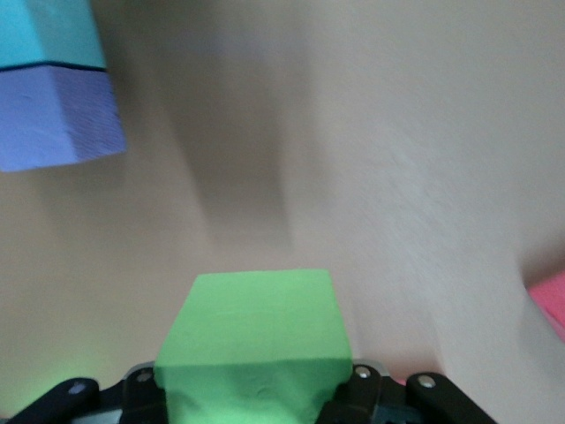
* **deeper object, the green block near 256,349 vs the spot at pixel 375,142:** spot at pixel 375,142
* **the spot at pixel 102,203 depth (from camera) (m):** 0.287
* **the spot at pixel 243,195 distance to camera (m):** 0.269
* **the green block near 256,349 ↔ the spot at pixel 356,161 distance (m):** 0.178
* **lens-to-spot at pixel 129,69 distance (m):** 0.250
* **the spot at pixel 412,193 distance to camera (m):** 0.251
